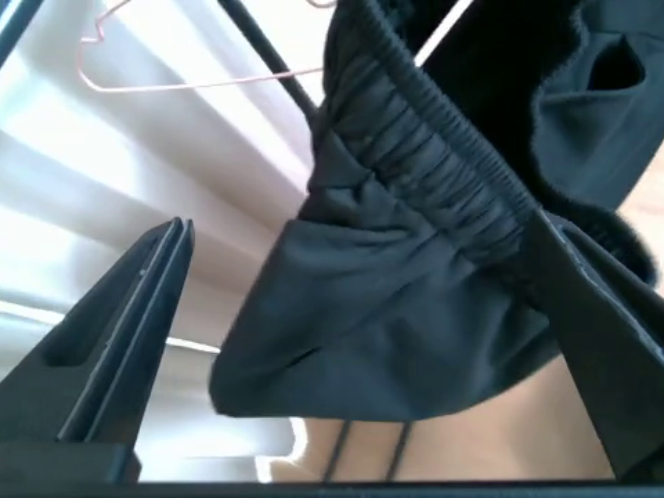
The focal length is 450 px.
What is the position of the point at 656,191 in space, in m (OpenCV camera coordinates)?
(0.857, -0.152, 1.192)

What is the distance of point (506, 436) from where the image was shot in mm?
1151

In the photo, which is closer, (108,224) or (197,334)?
(108,224)

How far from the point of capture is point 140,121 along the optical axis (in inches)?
27.75

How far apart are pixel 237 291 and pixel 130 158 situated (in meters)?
0.439

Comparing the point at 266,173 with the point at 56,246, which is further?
the point at 266,173

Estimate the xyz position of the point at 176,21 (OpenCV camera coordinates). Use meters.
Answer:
(-0.247, -0.362, 0.707)

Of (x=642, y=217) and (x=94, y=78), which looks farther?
(x=642, y=217)

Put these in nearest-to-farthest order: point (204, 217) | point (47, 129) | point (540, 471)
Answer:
1. point (47, 129)
2. point (204, 217)
3. point (540, 471)

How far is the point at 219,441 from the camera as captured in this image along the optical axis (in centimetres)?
104.2

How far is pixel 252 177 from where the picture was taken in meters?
0.950

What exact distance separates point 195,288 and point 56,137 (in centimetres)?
41.7

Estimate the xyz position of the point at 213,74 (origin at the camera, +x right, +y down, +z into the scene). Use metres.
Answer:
(-0.210, -0.311, 0.794)

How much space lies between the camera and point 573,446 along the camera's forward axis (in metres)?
1.090

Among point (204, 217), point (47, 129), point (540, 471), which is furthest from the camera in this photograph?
point (540, 471)

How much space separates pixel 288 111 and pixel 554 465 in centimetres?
105.6

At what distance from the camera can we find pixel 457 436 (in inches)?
47.05

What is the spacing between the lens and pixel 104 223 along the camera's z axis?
2.303ft

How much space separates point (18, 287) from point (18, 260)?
1.43 inches

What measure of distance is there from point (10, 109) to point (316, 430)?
3.709ft

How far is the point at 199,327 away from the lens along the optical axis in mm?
922

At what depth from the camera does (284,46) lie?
925 millimetres

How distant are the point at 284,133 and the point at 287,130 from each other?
0.046 ft
